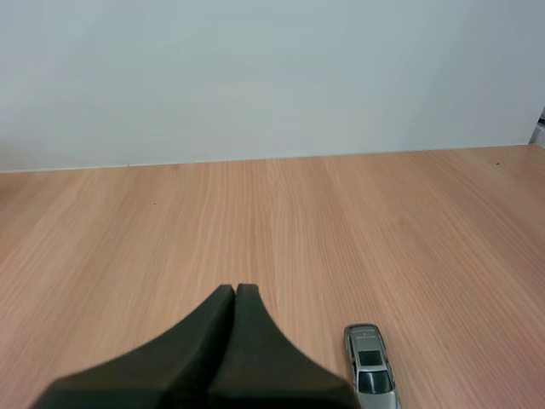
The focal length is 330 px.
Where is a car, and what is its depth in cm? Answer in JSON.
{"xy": [375, 389], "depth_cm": 19.4}
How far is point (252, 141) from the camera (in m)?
0.471
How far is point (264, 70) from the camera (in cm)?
41.5
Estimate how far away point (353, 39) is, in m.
0.399
